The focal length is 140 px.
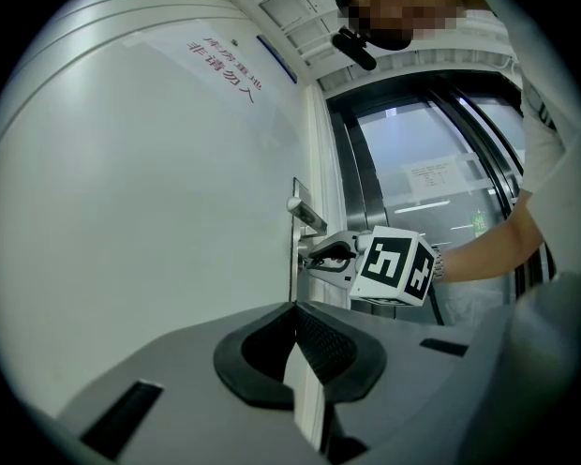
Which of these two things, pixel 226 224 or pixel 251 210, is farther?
pixel 251 210

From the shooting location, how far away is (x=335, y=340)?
0.219 feet

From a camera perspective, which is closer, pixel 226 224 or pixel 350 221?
pixel 226 224

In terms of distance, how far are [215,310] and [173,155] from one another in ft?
0.577

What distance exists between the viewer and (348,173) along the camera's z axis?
2.331 feet

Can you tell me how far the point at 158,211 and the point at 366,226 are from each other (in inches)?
29.33

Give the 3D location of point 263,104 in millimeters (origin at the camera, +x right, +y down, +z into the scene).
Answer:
(-62, -298, 261)

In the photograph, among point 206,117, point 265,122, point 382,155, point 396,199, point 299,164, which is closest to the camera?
point 206,117

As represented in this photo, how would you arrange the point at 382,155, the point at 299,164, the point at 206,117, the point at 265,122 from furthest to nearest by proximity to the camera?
the point at 382,155 → the point at 299,164 → the point at 265,122 → the point at 206,117

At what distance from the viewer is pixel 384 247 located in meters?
0.137

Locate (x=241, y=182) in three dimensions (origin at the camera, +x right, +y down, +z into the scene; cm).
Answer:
(-7.3, -7.4, 19.7)

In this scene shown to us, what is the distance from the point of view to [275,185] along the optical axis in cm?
26.3

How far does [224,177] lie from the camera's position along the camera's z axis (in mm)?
174

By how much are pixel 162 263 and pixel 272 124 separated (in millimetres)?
341

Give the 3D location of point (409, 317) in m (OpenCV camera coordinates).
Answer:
(0.517, 0.367, 0.448)

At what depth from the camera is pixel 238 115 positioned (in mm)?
198

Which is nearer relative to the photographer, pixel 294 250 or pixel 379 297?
pixel 379 297

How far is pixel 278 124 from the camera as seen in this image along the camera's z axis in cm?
30.4

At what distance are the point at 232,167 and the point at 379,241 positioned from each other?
0.712 feet

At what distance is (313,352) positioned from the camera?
0.265 ft

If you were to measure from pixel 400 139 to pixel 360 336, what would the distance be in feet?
3.555

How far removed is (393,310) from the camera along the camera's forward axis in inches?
19.39

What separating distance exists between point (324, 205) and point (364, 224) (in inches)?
15.21
